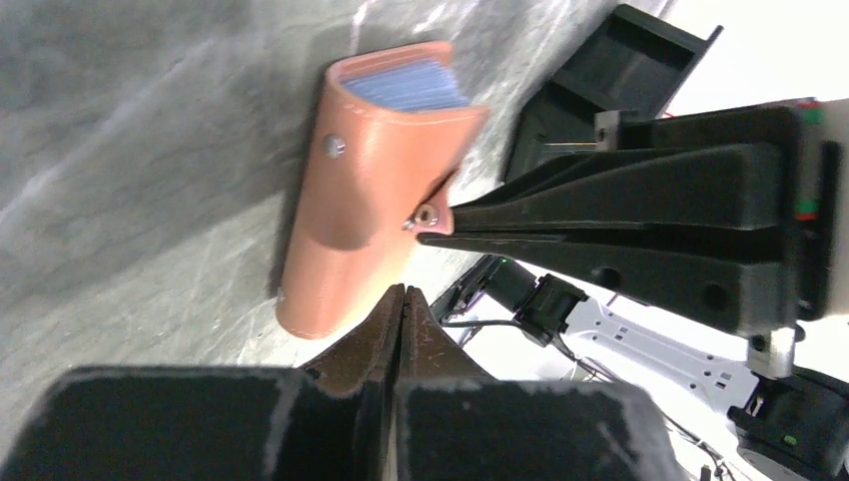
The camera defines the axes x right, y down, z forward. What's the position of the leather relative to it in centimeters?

[-1.8, -1.8, 14.0]

